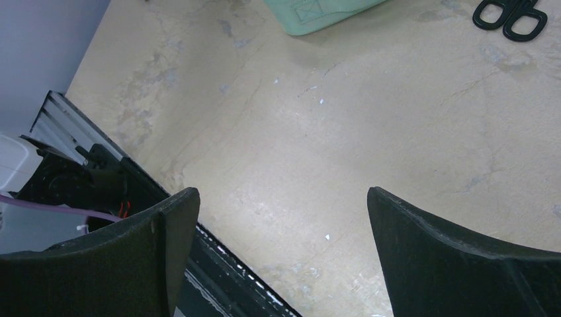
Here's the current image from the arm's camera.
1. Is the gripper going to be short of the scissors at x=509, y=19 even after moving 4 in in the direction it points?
Yes
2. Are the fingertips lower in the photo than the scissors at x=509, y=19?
Yes
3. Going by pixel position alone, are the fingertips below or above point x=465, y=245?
Above
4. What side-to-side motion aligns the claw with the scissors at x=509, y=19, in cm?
22.7 right
